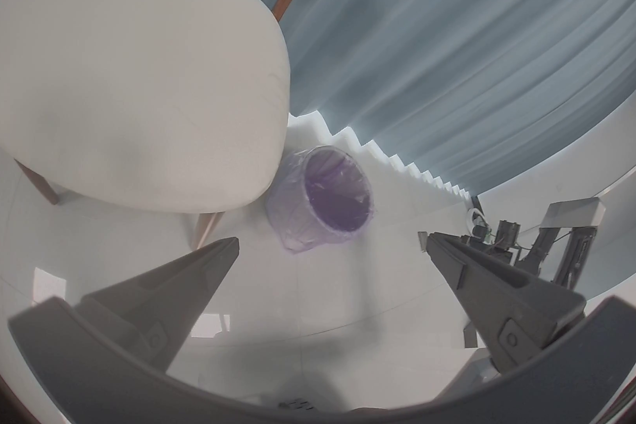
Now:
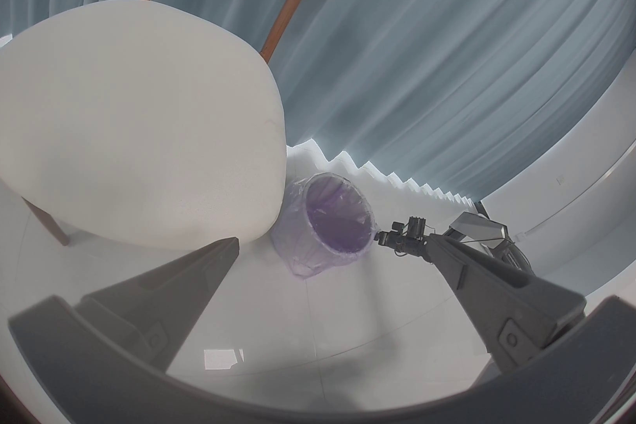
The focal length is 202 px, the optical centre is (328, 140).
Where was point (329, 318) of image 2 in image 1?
[316, 295]
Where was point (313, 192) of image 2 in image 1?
[313, 164]
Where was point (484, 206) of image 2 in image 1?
[480, 201]
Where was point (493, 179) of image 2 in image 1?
[494, 175]
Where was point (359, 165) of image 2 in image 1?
[363, 143]
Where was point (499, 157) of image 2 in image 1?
[503, 155]
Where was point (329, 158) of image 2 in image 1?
[332, 132]
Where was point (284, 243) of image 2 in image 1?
[278, 214]
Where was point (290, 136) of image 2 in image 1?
[294, 105]
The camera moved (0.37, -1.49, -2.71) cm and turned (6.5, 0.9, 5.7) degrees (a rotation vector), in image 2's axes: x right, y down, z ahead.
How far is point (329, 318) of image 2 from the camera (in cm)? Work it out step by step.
In image 1: (316, 295)
Lens distortion: too large to triangulate
Depth by eye ≈ 48.3 cm
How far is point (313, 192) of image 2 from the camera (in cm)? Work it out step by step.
In image 1: (313, 164)
Lens distortion: small
Corrected for the turn = (313, 164) rotated by (-6.5, -0.9, -5.7) degrees = (313, 189)
Shift in y = 189 − 192 = -3 px, too small to triangulate
Depth by eye ≈ 56.4 cm
